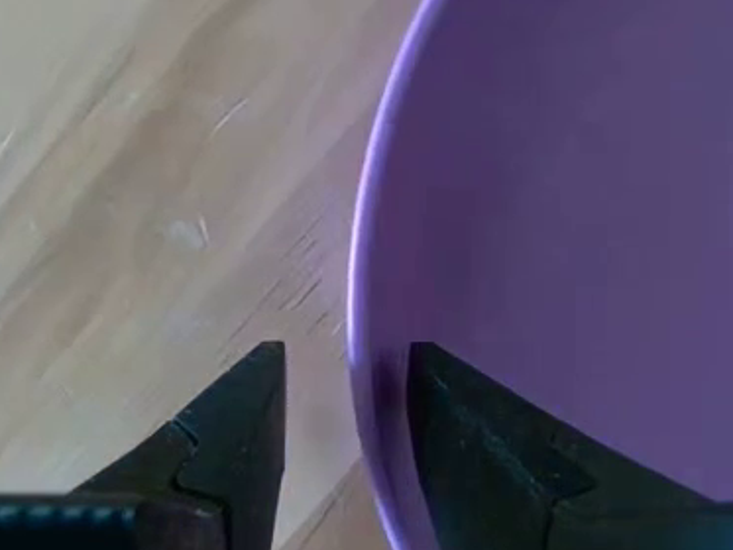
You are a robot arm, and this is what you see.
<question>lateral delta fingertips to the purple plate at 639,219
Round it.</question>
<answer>Probably 0.06 m to the right.</answer>
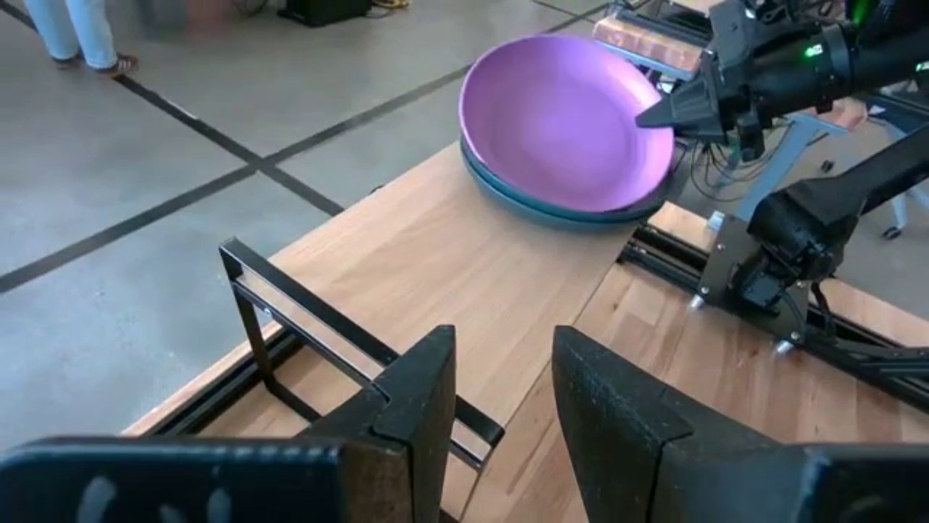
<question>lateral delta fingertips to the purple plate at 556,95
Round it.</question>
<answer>Probably 0.08 m to the right.</answer>
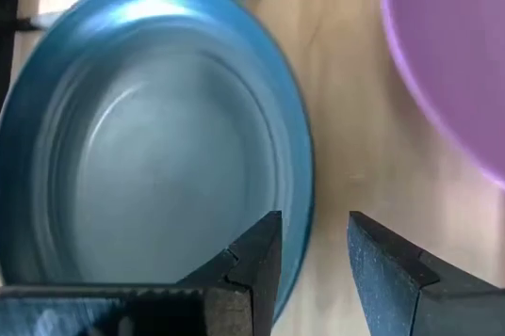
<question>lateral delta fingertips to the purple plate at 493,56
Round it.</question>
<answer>Probably 0.07 m to the right.</answer>
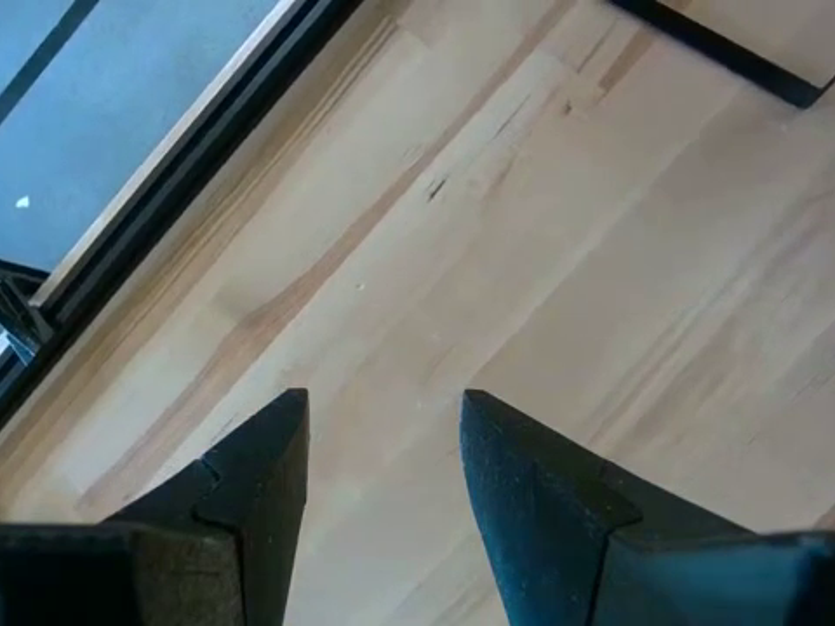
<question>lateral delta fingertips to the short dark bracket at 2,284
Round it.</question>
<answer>Probably 0.21 m to the left.</answer>
